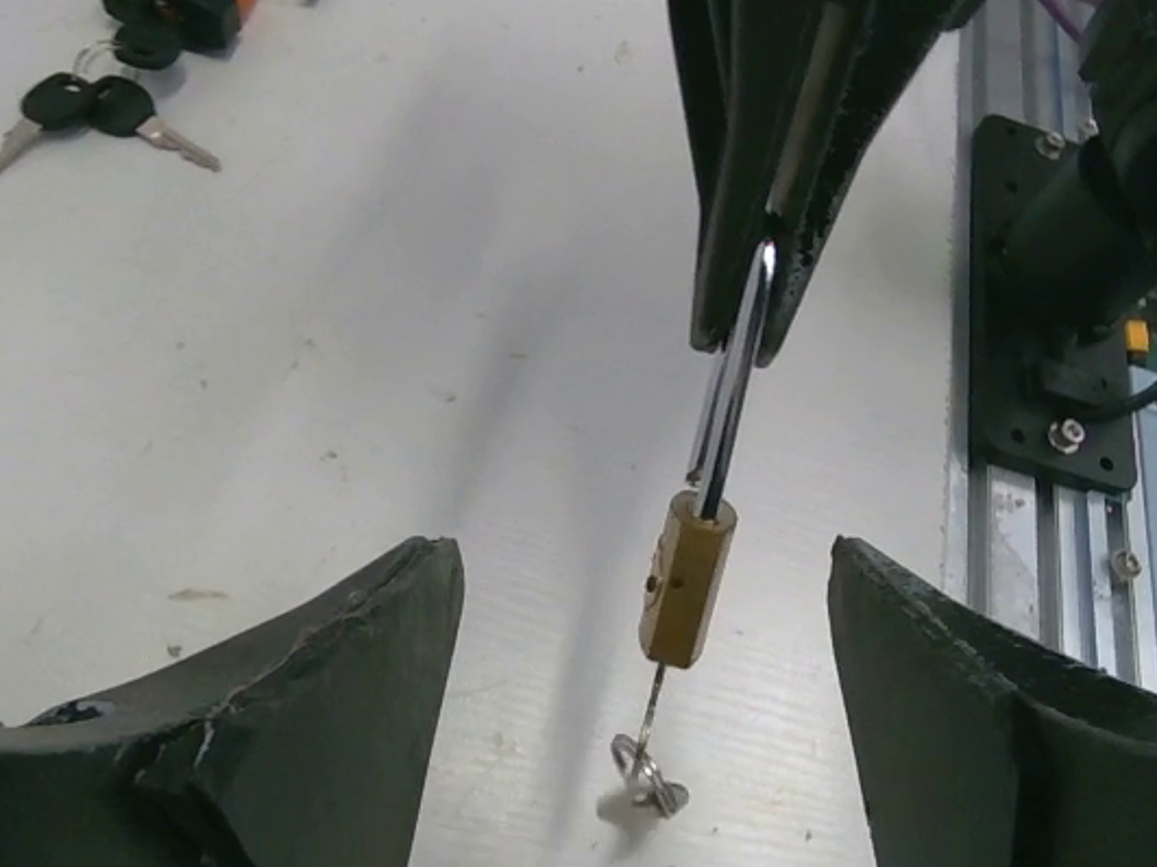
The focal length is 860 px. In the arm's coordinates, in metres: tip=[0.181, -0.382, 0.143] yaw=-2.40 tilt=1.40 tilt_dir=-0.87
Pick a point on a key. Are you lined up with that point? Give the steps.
Key: pixel (55, 107)
Going straight down, the gripper lands at: (639, 560)
Error right in the picture ~ -0.190 m
Error up in the picture ~ 0.191 m
Picture right, in the arm's axes = (cos(yaw), sin(yaw)) = (cos(-2.40), sin(-2.40)) = (-0.737, -0.675)
Picture up, in the arm's axes = (-sin(yaw), cos(yaw)) = (0.675, -0.737)
Move = error right * picture right + error up * picture up = -0.190 * (-0.737, -0.675) + 0.191 * (0.675, -0.737) = (0.269, -0.013) m
New position = tip + move = (0.181, -0.382) + (0.269, -0.013) = (0.450, -0.395) m
Length of the move = sqrt(0.269**2 + (-0.013)**2) = 0.269 m
Lined up (within 0.02 m)? 0.269 >= 0.02, so no
